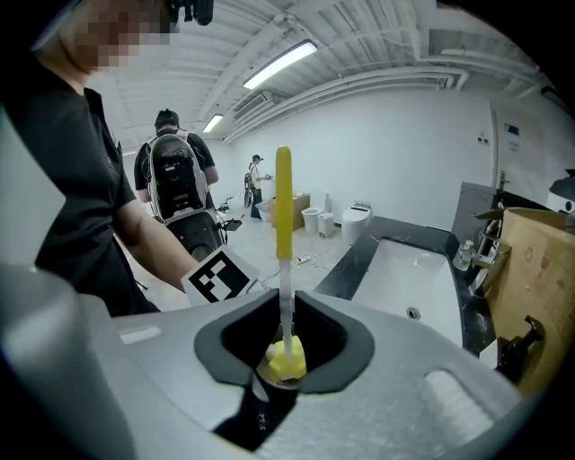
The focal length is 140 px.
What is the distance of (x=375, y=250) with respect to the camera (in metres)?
0.451

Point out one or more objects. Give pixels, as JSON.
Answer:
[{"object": "handle", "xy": [287, 300]}]

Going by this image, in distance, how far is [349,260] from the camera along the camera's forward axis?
16.25 inches

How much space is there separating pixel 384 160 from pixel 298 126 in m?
1.828

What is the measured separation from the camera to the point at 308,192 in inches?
113.55

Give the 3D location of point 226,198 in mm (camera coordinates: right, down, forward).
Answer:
(-2012, -914, 4212)

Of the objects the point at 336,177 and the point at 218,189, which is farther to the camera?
the point at 218,189

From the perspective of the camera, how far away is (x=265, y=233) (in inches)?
104.12

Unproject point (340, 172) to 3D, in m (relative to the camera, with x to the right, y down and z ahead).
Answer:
(0.958, -0.958, 2.281)

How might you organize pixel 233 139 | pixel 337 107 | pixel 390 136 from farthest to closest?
1. pixel 233 139
2. pixel 337 107
3. pixel 390 136

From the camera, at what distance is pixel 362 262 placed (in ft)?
1.305

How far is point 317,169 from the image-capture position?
8.402 feet

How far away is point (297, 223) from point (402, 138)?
2.266 m

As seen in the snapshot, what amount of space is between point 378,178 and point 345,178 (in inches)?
22.66

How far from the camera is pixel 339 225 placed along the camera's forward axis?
2573mm

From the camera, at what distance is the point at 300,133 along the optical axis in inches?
99.00

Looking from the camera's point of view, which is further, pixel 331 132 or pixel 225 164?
pixel 225 164

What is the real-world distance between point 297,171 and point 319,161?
1.899 ft
